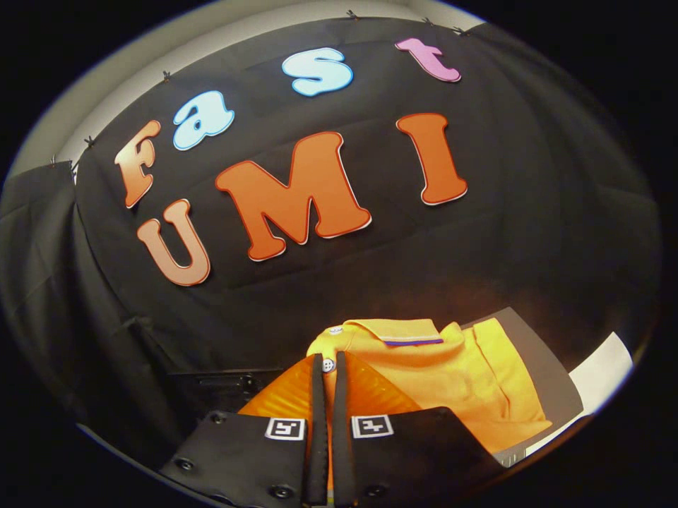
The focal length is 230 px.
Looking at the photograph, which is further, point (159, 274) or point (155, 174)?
point (159, 274)

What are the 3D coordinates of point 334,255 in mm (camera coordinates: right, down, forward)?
(-13, 6, 670)

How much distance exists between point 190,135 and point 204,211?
0.309 m

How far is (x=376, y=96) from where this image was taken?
48.4 centimetres

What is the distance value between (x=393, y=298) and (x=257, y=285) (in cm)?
45.2

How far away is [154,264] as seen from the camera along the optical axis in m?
0.683

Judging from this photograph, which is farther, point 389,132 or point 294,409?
point 389,132

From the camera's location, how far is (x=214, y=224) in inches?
24.65

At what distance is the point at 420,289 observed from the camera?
0.713 metres

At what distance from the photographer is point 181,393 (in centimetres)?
71.8

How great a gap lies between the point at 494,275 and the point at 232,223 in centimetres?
92.3

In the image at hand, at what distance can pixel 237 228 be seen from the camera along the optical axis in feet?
2.076

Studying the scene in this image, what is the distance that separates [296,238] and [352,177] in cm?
25.4

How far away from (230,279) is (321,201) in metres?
0.422

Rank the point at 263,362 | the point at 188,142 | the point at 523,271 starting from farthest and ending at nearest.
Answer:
the point at 263,362
the point at 523,271
the point at 188,142

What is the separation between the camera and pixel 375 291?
71.7 centimetres

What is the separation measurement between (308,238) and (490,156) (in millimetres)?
659

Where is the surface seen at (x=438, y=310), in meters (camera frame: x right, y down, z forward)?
(0.363, 0.234, 0.749)

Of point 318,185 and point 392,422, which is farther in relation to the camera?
point 318,185

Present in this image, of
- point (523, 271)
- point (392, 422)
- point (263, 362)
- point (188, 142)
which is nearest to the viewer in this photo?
point (392, 422)

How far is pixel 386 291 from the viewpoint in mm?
716

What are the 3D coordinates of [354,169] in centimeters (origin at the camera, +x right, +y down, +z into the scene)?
(4.4, -26.0, 57.2)

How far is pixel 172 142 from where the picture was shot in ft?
1.688
